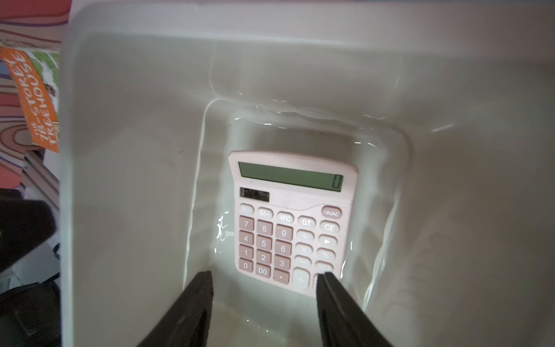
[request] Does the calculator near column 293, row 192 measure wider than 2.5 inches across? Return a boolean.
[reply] true
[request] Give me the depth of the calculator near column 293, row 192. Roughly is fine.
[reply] 7 inches
